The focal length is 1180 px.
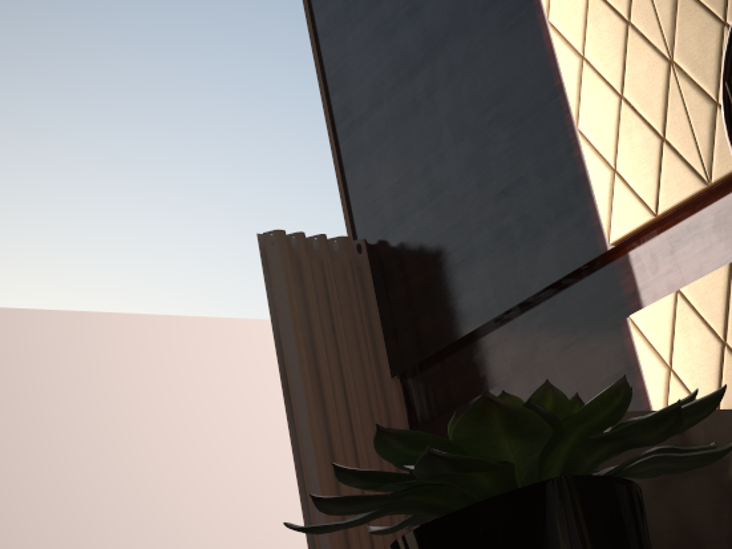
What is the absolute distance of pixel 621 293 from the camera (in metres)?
5.20

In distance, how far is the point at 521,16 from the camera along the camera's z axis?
5.77 metres

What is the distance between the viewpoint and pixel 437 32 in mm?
6322

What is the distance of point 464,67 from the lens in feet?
20.1

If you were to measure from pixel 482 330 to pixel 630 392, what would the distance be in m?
5.36

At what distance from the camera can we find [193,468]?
6415 millimetres

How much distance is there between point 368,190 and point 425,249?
25.9 inches

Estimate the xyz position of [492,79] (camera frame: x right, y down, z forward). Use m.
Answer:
(0.64, -0.99, 5.92)

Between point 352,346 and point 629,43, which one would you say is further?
point 352,346

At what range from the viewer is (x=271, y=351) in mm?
6999

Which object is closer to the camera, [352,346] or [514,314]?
[514,314]

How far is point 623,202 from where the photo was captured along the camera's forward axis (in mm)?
5086

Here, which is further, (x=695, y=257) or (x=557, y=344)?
(x=557, y=344)

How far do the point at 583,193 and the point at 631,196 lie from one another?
329 millimetres

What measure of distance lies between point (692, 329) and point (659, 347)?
0.63 feet

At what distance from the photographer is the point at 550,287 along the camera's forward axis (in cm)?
552

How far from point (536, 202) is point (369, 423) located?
5.07 ft

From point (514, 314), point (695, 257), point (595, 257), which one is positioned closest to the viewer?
point (695, 257)

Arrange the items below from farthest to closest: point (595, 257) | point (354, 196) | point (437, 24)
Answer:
point (354, 196) > point (437, 24) > point (595, 257)

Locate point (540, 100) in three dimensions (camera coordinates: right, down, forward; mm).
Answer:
(837, -838, 5623)

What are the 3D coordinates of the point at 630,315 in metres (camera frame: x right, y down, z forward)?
(1.14, 0.18, 5.02)

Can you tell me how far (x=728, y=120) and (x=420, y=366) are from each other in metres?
3.02

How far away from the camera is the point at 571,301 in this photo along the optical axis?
17.9 feet
